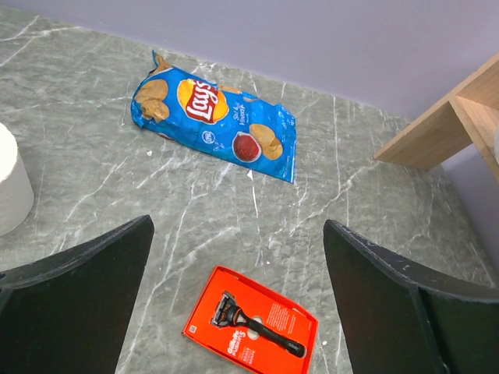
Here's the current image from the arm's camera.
length the blue chip bag please
Give it in cm. Approximately 30.2cm
Checking: how far is the razor seen at <229, 315> from the bare white roll seen at <16, 191>, in cm? Approximately 28.9cm
Camera-wise, the bare white roll seen at <16, 191> or the blue chip bag, which is closer? The bare white roll
